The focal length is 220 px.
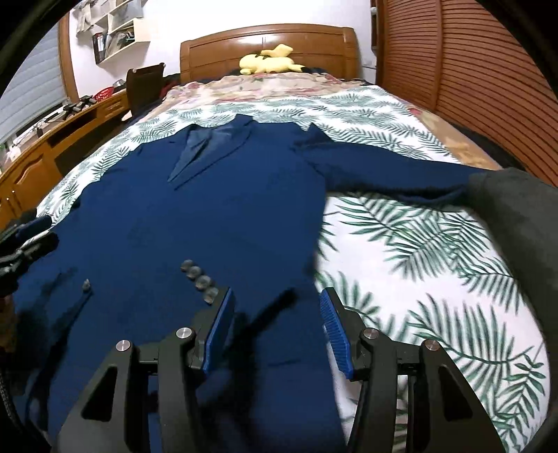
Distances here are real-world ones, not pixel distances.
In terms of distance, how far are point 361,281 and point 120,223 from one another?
286mm

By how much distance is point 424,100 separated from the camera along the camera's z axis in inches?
25.63

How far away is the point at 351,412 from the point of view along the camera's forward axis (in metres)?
0.089

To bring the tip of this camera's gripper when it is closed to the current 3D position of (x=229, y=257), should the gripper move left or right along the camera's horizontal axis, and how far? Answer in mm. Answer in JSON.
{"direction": "left", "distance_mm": 40}

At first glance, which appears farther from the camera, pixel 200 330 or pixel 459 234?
pixel 459 234

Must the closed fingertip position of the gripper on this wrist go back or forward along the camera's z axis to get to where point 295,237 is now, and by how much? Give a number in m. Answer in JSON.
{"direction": "forward", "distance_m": 0.063}

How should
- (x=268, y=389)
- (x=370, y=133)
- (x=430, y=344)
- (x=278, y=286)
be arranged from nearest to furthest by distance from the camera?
(x=430, y=344)
(x=268, y=389)
(x=278, y=286)
(x=370, y=133)

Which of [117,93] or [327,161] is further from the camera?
[117,93]

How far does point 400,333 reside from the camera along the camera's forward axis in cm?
12.2

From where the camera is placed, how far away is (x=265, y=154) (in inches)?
11.93

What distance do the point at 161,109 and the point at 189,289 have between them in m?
1.201

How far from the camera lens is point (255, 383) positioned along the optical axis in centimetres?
10.9

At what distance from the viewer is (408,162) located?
256mm

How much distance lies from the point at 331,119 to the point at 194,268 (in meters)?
0.464

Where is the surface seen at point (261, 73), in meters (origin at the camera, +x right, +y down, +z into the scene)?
(-0.098, -1.113, 1.157)

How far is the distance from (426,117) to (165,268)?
629 mm

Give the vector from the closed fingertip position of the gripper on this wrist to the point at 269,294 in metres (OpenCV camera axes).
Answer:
(-0.006, 0.005, 0.020)

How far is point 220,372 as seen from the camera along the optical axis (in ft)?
0.374

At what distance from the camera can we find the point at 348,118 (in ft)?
1.464

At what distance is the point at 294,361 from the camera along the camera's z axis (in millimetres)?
118

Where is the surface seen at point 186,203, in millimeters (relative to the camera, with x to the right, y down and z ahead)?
(-108, -41, 244)

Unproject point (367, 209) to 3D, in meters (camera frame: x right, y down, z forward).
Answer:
(0.100, -0.030, 0.220)

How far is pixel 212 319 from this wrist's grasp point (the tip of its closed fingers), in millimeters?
52

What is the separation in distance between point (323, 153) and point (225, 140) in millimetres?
200

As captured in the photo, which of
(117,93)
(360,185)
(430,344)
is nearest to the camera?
(430,344)

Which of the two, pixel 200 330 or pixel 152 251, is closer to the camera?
pixel 200 330
